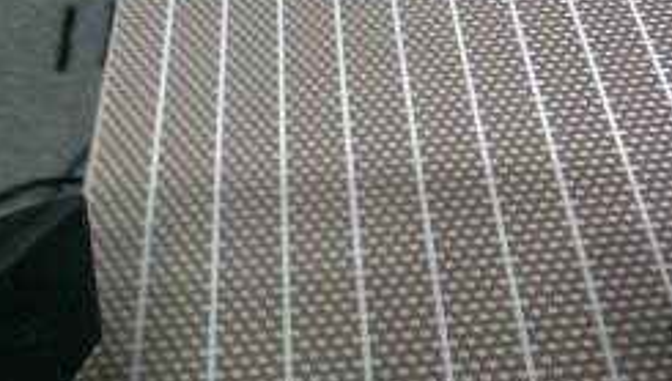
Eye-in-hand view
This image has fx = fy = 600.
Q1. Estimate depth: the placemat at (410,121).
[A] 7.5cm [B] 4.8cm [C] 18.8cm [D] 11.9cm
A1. [D] 11.9cm

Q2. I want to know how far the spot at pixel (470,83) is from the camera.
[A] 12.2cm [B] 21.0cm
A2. [A] 12.2cm

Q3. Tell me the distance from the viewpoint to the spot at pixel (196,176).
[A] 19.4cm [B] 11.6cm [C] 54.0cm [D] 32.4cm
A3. [B] 11.6cm

